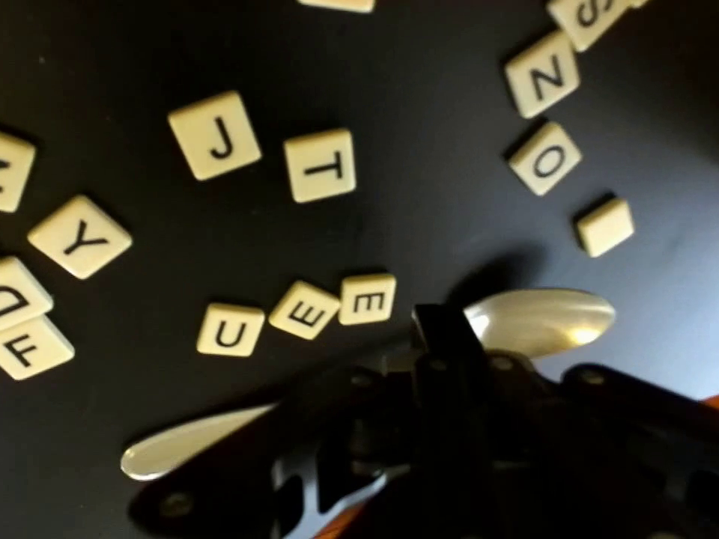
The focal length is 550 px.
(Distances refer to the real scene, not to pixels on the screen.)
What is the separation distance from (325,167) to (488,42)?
0.192ft

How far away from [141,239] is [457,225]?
0.105 metres

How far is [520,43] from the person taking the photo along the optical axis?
16.2 cm

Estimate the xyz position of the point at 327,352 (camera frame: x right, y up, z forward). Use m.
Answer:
(-0.012, -0.032, 0.211)

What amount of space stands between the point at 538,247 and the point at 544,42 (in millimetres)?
79

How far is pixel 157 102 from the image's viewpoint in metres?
0.138

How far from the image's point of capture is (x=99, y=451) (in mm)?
202

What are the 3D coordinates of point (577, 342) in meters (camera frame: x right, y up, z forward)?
(0.089, -0.030, 0.229)

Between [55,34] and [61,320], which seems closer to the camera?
[55,34]

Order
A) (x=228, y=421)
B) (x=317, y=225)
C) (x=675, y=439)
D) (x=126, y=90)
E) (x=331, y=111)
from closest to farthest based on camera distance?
(x=675, y=439), (x=126, y=90), (x=331, y=111), (x=317, y=225), (x=228, y=421)

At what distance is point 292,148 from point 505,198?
0.080 metres

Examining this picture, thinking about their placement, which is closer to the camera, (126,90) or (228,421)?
(126,90)

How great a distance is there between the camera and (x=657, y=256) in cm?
24.0

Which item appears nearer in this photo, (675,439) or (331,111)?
(675,439)

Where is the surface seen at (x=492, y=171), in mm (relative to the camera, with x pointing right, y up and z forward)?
(44, 33, 185)

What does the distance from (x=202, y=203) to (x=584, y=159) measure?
131 millimetres

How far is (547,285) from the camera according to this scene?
229 mm

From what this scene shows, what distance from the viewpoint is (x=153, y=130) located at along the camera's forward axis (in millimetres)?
142

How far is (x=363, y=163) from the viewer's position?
0.168 m

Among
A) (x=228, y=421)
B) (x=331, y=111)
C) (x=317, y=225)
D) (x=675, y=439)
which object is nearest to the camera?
(x=675, y=439)

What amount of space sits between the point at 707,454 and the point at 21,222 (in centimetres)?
16.6

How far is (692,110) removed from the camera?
0.648 ft

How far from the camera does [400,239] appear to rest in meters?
0.190
